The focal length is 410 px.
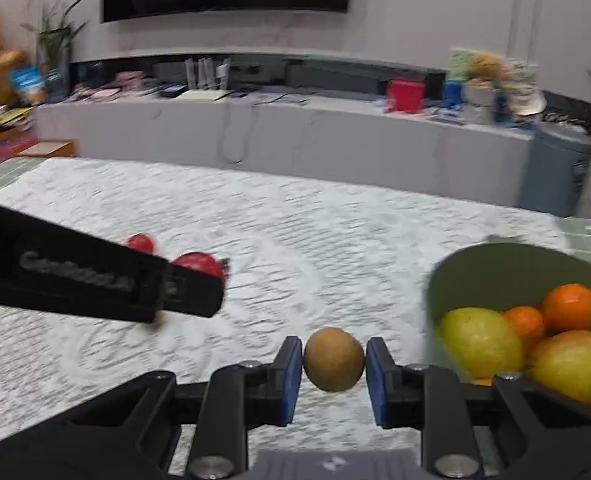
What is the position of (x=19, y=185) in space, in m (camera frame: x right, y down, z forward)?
(-0.489, -0.096, 0.617)

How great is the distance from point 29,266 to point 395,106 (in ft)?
5.602

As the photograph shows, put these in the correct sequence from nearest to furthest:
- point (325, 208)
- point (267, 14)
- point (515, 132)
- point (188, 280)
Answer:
point (188, 280) < point (325, 208) < point (515, 132) < point (267, 14)

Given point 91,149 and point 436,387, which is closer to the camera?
point 436,387

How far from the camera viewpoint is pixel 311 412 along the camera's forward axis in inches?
10.51

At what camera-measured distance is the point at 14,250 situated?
72 millimetres

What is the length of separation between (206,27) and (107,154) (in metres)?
0.771

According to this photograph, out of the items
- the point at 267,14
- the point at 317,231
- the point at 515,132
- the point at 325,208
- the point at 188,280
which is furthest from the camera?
the point at 267,14

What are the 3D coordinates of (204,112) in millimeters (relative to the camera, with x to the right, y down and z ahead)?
(-391, -538, 1690)

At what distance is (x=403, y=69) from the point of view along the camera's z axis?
171.3 cm

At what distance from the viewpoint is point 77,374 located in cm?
28.1

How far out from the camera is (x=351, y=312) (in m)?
0.360

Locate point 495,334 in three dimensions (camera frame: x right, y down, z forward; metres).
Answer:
(0.129, 0.062, 0.245)

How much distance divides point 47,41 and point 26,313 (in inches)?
84.82

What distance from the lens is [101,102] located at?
1.775 metres

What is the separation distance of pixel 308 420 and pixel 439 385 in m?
0.191

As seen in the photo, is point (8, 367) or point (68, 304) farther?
point (8, 367)

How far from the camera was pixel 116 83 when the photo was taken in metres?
1.995

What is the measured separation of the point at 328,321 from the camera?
1.147 feet

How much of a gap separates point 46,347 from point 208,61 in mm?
1755

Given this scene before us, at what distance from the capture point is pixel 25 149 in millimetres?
1852

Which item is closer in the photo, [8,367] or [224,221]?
[8,367]

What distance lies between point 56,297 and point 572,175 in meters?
1.543
